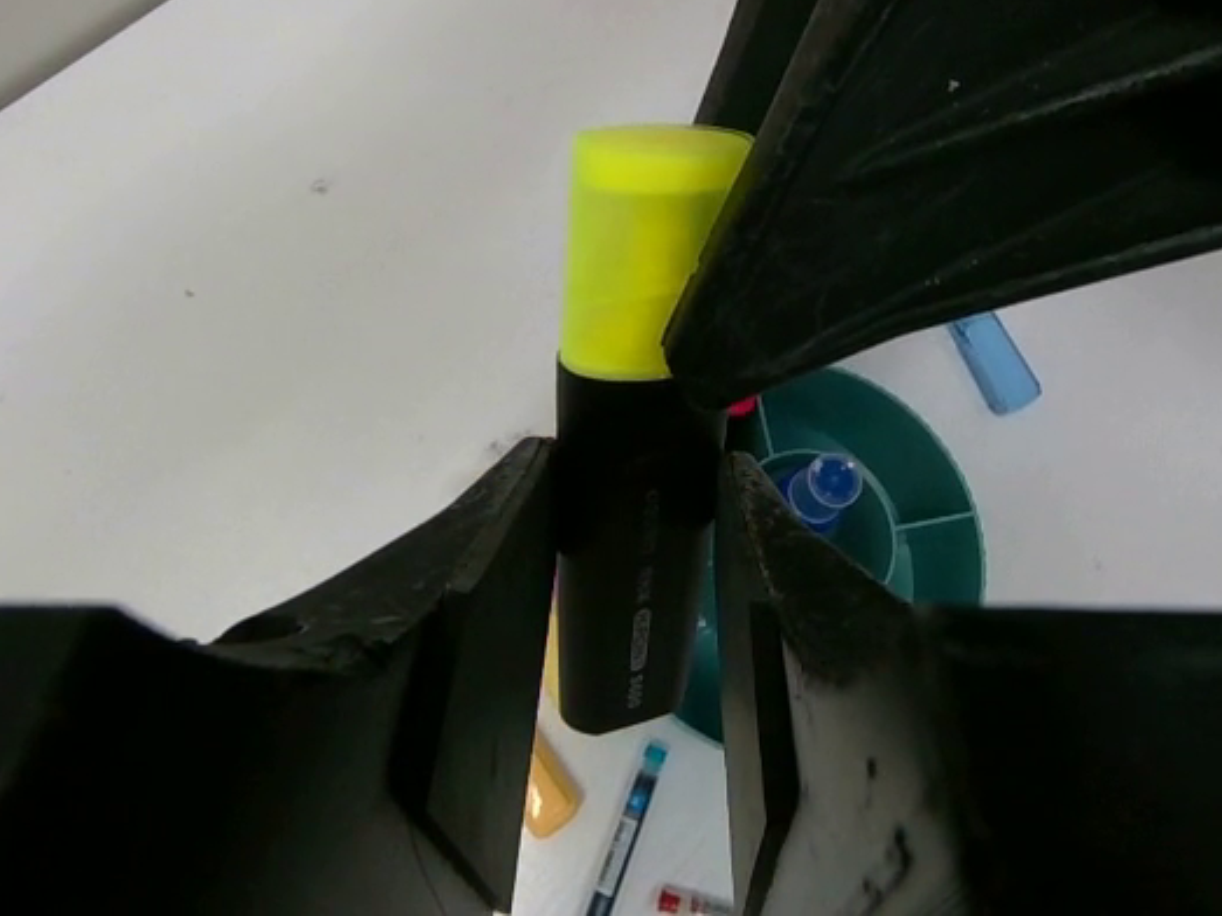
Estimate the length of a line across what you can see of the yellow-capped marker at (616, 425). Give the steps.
Actual size ~ 2.4 cm
Opposite edges: (560, 420), (720, 436)
Size in pixels = sqrt((720 - 560)**2 + (436 - 420)**2) = 161 px
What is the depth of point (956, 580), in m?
0.354
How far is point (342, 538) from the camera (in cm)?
41.2
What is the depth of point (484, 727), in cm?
8.7
